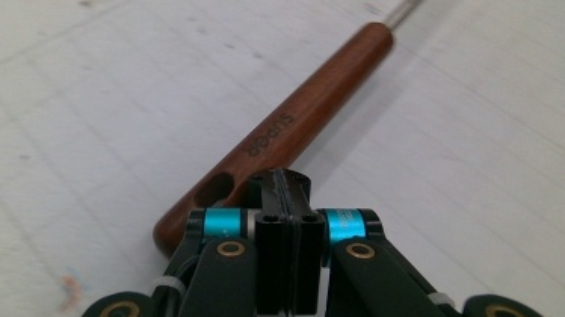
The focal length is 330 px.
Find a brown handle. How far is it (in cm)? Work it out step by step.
Pixel: (272, 147)
Edge pixels: (259, 123), (294, 159)
Size in pixels = sqrt((294 - 259)^2 + (159 - 123)^2) = 50 px
Real size ≈ 1.6 cm
Depth = focal length * real size / size in pixels = 330 * 1.6 / 50 = 10.6 cm
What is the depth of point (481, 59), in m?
0.16
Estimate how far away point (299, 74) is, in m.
0.15
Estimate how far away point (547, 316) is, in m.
0.11
